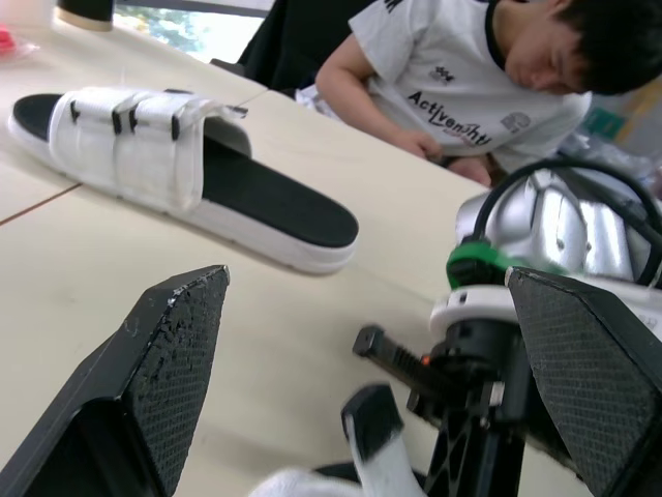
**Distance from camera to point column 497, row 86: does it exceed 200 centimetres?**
no

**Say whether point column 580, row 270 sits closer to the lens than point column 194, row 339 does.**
no

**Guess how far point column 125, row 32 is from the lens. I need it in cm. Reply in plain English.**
Roughly 54.1 centimetres.

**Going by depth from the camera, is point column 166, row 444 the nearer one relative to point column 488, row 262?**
yes

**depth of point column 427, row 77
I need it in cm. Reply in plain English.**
Roughly 86.5 centimetres from the viewpoint.

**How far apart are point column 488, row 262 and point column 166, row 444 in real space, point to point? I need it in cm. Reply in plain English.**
That's roughly 14.4 centimetres.

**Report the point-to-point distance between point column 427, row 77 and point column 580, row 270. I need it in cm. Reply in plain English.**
It comes to 79.1 centimetres.

